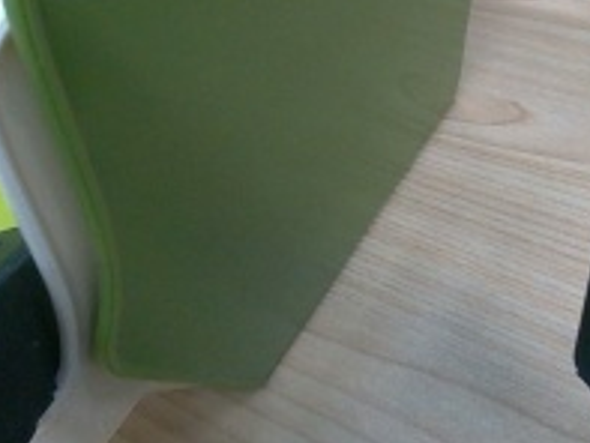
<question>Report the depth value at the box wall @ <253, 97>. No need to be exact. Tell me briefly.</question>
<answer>The box wall @ <253, 97> is at a depth of 11 cm.</answer>
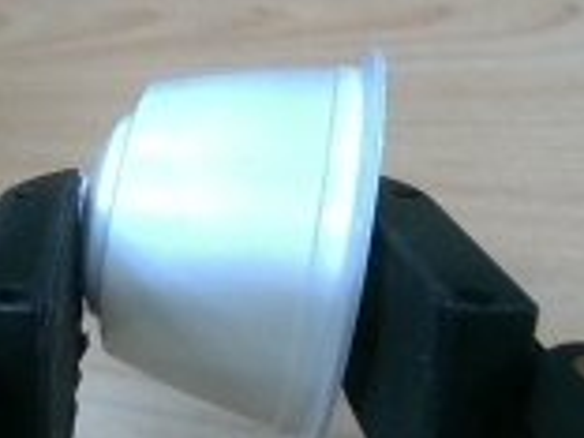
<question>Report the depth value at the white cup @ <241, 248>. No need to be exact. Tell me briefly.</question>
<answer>The white cup @ <241, 248> is at a depth of 9 cm.</answer>
